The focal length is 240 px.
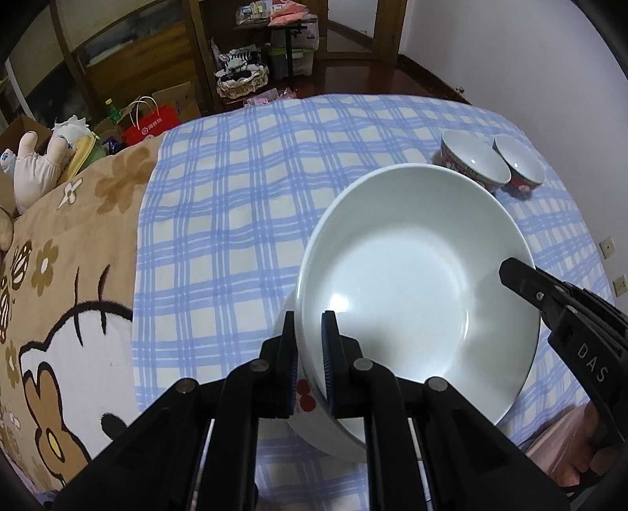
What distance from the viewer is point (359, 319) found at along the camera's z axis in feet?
0.474

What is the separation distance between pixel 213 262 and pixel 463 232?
0.233 metres

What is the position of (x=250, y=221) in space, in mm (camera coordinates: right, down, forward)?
(-68, -40, 265)

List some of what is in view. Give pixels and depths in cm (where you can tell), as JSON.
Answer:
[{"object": "red bag", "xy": [153, 125], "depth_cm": 68.2}, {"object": "blue checked cloth", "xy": [235, 196], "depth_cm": 28.3}, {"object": "brown cartoon blanket", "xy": [59, 275]}]

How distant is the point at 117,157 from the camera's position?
0.333 meters

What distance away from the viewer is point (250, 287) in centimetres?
23.2

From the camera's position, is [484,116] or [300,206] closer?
[300,206]

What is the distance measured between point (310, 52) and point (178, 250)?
152.6cm

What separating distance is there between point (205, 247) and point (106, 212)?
0.228 m

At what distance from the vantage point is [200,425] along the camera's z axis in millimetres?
57

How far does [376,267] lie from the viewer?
0.153m

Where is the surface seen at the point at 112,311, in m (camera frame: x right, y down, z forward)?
(-0.242, 0.067, 0.217)

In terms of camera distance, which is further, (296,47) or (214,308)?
(296,47)

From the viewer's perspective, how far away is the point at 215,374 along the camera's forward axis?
197 mm

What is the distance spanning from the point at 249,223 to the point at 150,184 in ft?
0.605

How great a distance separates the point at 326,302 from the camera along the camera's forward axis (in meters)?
0.143

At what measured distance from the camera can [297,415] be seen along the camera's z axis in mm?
162

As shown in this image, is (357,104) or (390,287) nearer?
(390,287)
